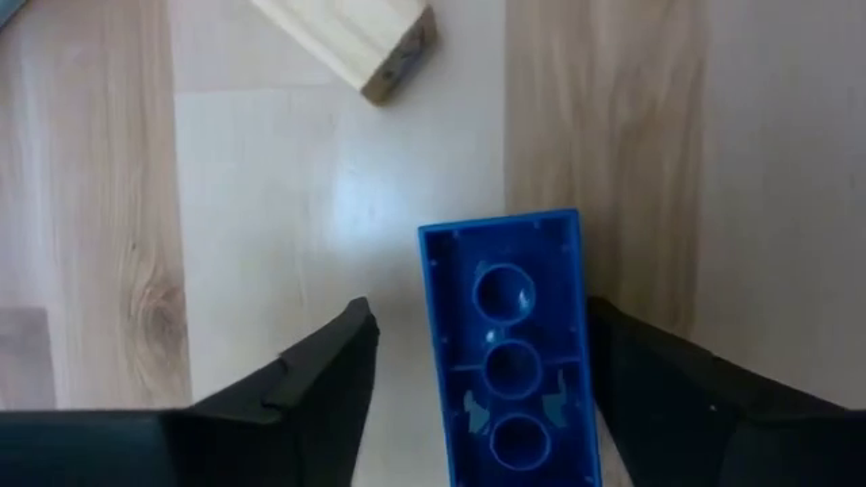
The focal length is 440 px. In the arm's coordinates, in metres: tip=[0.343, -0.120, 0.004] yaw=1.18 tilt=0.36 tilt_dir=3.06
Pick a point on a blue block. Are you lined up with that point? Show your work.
Blue block: at (512, 355)
Spot straight below the gripper: (477, 323)
Offset right in the picture ≈ 0.007 m
Offset up in the picture ≈ -0.001 m
Picture right, in the arm's axes = (cos(yaw), sin(yaw)) = (cos(1.18), sin(1.18)) = (0.381, 0.925)
Picture up, in the arm's axes = (-sin(yaw), cos(yaw)) = (-0.925, 0.381)
Move = offset right × picture right + offset up × picture up = 0.007 × (0.381, 0.925) + (-0.001) × (-0.925, 0.381) = (0.004, 0.006) m
Goal = tip + move = (0.343, -0.120) + (0.004, 0.006) = (0.347, -0.114) m
Length of the move = √(0.004² + 0.006²) = 0.007 m
Lined up (within 0.02 m)? 0.007 < 0.02, so yes
